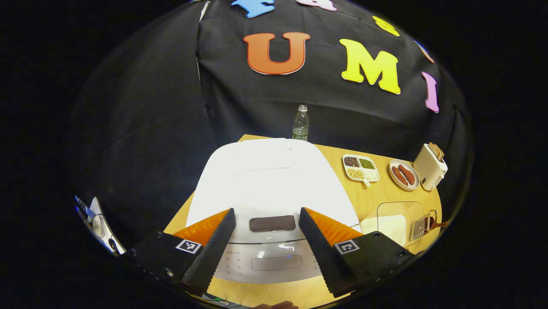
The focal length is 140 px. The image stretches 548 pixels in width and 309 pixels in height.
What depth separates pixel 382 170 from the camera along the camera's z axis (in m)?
0.450

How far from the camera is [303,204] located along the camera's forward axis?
0.534ft

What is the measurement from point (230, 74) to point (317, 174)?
685mm

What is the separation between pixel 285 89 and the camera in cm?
57.8

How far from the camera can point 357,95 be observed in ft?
1.690

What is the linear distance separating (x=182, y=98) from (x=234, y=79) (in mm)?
304

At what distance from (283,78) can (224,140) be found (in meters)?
0.556

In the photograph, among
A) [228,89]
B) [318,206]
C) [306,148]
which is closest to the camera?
[318,206]

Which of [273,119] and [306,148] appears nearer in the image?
[306,148]

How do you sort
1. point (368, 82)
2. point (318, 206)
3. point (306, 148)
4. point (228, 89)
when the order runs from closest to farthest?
1. point (318, 206)
2. point (306, 148)
3. point (368, 82)
4. point (228, 89)

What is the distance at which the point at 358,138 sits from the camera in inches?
25.39

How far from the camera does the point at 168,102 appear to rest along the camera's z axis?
0.497m

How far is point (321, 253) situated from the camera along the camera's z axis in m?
0.070

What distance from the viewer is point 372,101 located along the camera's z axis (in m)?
0.503

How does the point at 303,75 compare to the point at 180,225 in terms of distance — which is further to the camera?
the point at 303,75

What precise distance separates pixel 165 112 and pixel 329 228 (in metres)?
0.791

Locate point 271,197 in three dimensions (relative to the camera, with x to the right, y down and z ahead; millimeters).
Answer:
(-2, 61, 172)

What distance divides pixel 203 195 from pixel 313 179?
16.6cm

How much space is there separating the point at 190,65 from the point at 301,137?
75.7 cm

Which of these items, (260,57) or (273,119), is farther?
(273,119)

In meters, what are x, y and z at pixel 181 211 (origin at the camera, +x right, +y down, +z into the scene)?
(-0.278, 0.189, 0.317)

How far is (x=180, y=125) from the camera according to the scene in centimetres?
61.0

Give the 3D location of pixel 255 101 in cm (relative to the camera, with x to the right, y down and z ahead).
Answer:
(-8.9, -31.9, 64.5)
